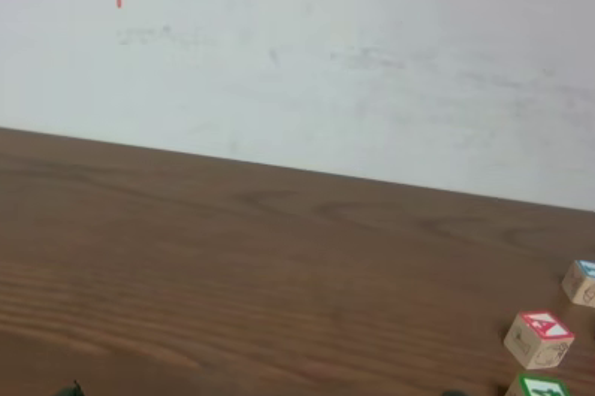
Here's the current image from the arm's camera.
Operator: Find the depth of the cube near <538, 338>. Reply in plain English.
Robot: Roughly 34.1 cm from the viewpoint.
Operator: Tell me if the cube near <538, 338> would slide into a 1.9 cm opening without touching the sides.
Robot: No.
